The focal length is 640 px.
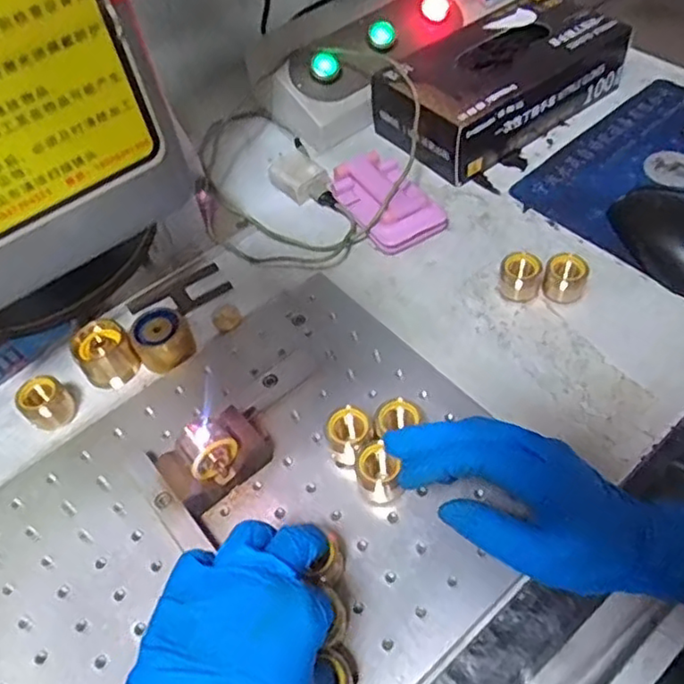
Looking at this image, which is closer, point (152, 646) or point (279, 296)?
point (152, 646)

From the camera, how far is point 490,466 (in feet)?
1.108

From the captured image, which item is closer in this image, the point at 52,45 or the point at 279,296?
the point at 52,45

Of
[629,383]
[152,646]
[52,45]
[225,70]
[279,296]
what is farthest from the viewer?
[225,70]

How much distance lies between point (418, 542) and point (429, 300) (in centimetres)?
19.7

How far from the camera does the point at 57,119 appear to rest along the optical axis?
14.0 cm

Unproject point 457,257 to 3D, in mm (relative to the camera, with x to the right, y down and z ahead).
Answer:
(97, -71, 530)

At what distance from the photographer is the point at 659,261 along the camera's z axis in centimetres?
48.5

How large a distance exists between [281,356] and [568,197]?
28.7cm

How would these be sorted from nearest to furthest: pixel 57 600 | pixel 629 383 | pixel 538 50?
pixel 57 600
pixel 629 383
pixel 538 50

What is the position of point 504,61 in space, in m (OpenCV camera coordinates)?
(0.147, -0.252, 0.562)

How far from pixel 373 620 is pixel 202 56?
2.402 ft

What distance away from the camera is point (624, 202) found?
52.5 centimetres

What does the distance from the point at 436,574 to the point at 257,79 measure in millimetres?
513

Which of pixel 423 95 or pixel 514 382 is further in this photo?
pixel 423 95

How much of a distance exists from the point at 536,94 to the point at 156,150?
486 millimetres

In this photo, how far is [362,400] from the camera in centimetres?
44.7

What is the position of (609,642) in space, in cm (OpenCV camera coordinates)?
(16.2, 18.2, 38.7)

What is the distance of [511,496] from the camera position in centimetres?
33.4

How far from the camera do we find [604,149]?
22.90 inches

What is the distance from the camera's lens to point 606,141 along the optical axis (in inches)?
23.15

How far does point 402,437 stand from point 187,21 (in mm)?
667

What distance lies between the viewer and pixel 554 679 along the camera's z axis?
0.391 meters
